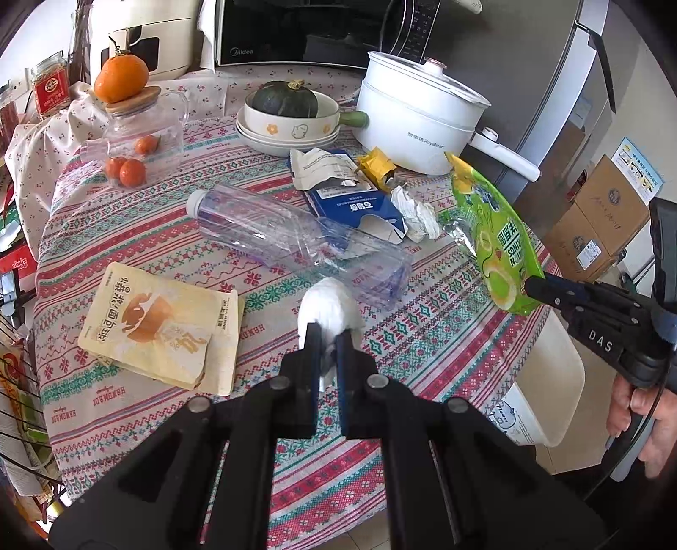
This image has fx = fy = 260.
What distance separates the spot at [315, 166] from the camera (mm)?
297 millimetres.
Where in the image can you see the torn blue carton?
[359, 207]
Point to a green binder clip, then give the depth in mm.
Not in view.
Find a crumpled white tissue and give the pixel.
[330, 307]
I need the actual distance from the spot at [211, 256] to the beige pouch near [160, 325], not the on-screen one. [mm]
92 millimetres.
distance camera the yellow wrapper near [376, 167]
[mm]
298 millimetres.
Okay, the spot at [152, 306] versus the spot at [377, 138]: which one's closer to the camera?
The spot at [152, 306].
